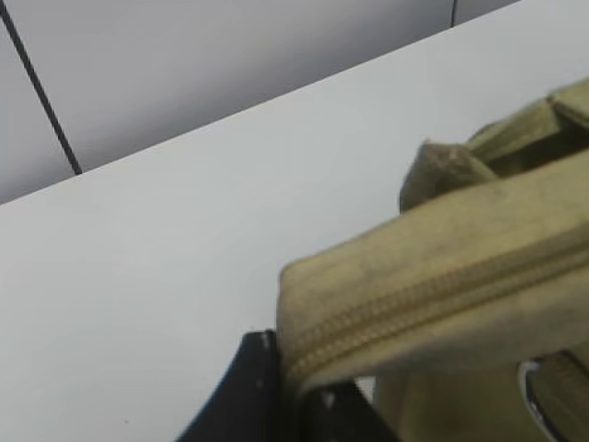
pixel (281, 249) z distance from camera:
39 centimeters
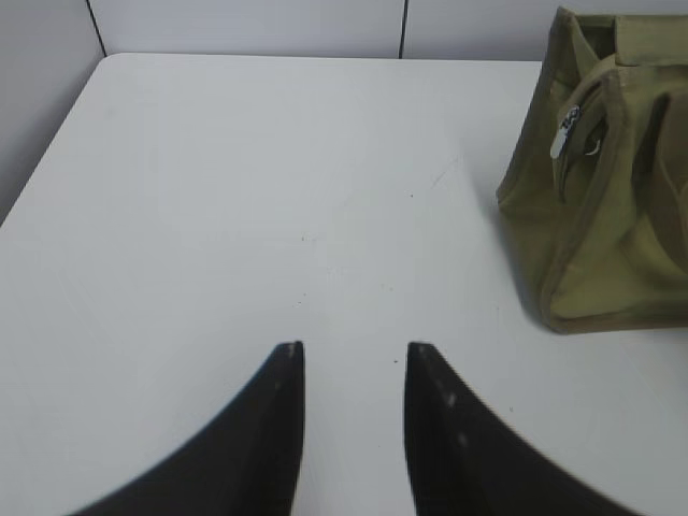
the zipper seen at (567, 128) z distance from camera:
37 centimeters
